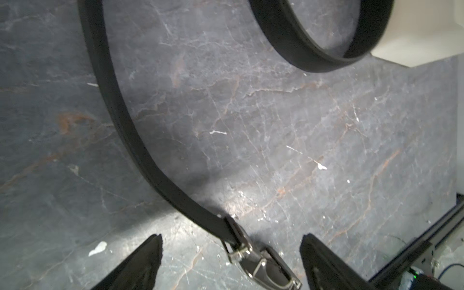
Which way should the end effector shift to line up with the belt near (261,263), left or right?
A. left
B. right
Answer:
B
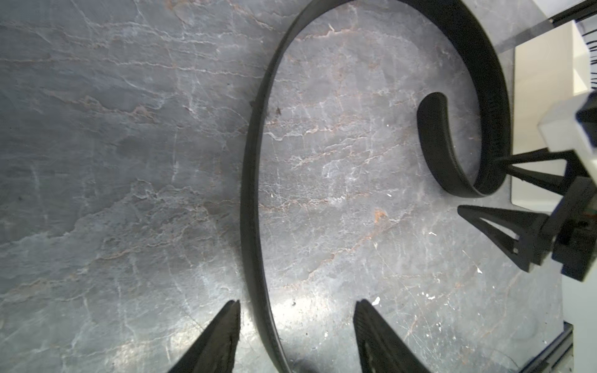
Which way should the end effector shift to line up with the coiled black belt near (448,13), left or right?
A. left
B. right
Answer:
B
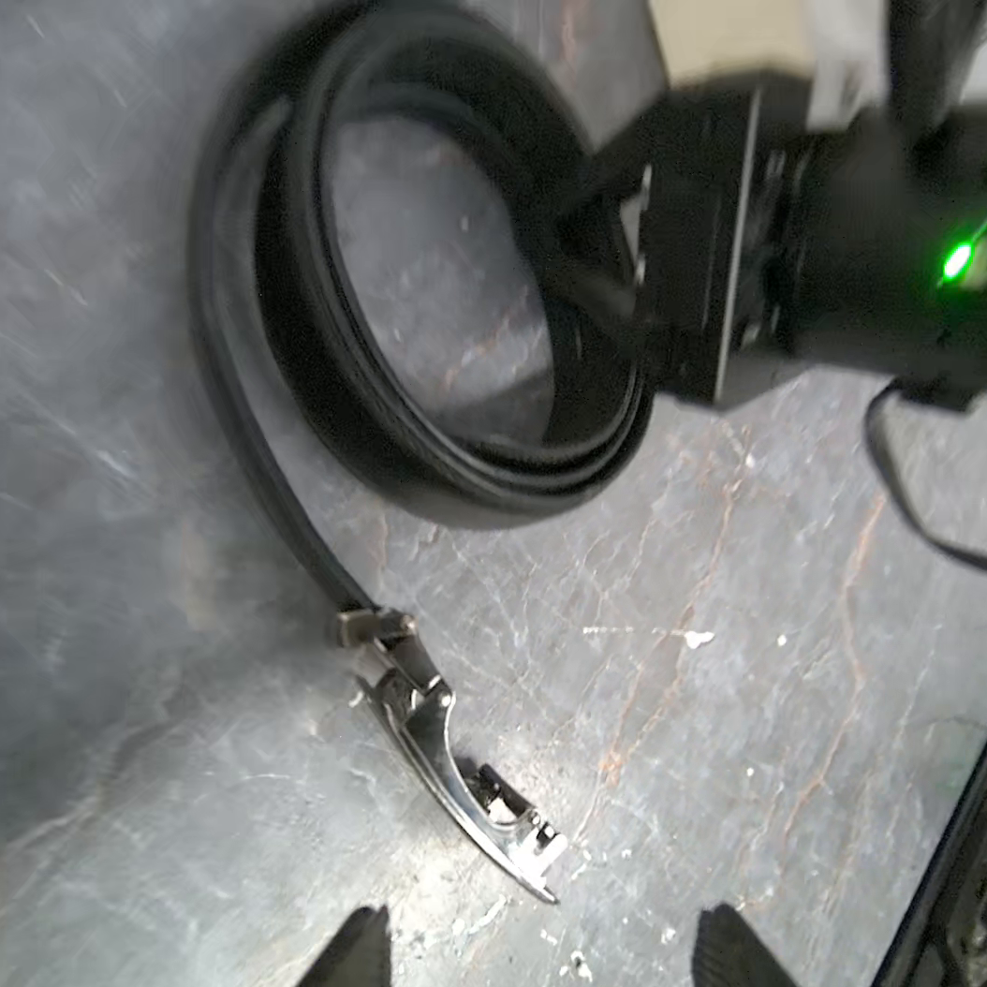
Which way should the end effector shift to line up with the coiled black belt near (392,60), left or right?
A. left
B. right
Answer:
A
